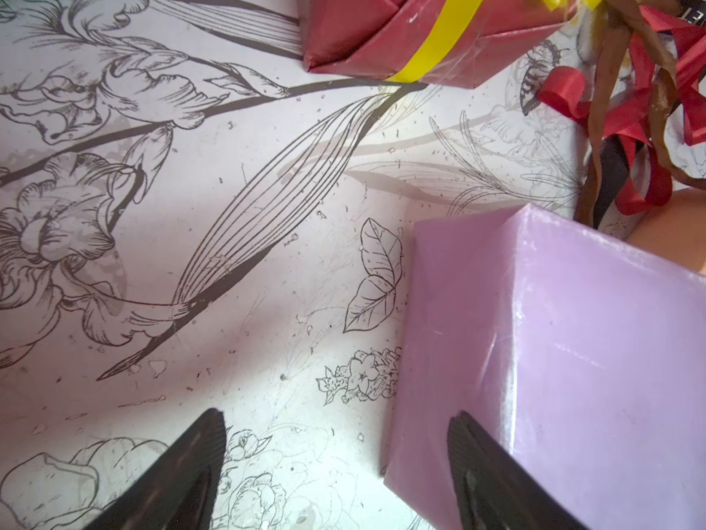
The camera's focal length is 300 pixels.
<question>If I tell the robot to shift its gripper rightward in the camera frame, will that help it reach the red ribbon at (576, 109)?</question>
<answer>yes</answer>
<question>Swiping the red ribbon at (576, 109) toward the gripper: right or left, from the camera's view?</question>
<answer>left</answer>
